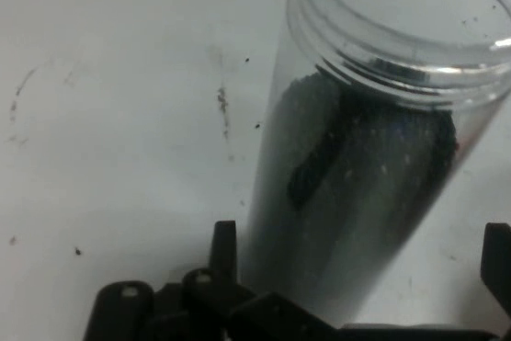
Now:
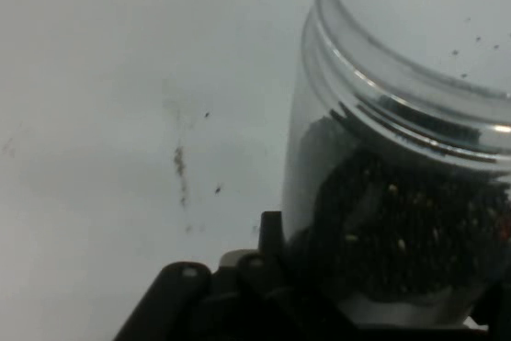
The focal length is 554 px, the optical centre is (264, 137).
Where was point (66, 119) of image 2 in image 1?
[119, 58]
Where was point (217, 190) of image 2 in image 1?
[256, 126]
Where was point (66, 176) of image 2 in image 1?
[121, 108]
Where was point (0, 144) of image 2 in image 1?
[61, 78]
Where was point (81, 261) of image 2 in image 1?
[137, 180]
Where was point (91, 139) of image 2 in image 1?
[142, 77]
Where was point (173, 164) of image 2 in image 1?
[216, 101]
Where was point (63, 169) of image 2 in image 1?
[118, 102]
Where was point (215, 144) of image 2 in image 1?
[254, 86]
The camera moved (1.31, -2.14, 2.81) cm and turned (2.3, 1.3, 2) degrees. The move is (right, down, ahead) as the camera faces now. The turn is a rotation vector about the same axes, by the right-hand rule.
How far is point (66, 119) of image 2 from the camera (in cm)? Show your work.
Same point in image 1: (119, 58)
Lens distortion: small
Corrected for the turn = (119, 58) rotated by (-2.3, -1.3, -2) degrees = (104, 85)
Shift in x = 104 − 66 = 38 px
Pixels from centre = 104 − 264 = -160 px
Depth = (focal length × move right − pixels from centre × move ahead) / shift = (554 × 1.31 − (-160) × 2.81) / 38 = (725.74 − (-449.6)) / 38 = 1175.34 / 38 = 30.9 cm
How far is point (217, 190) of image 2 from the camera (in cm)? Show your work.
Same point in image 1: (256, 126)
Lens distortion: small
Corrected for the turn = (256, 126) rotated by (-2.3, -1.3, -2) degrees = (243, 149)
Shift in y = 149 − 190 = -41 px
Pixels from centre = 149 − 137 = 12 px
Depth = (focal length × move down − pixels from centre × move ahead) / shift = (554 × (-2.14) − 12 × 2.81) / (-41) = (-1185.56 − 33.72) / (-41) = -1219.28 / (-41) = 29.7 cm
